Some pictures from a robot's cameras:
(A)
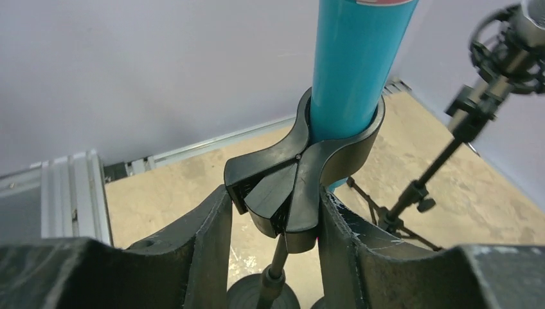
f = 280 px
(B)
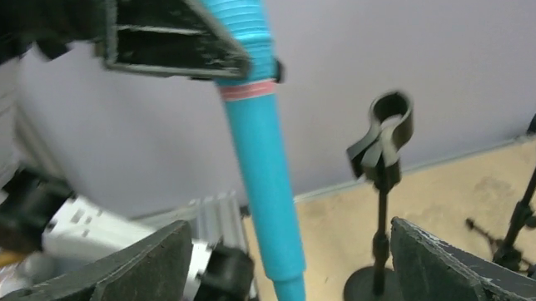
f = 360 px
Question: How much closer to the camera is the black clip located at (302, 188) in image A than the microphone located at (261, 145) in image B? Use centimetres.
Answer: 10.5 centimetres.

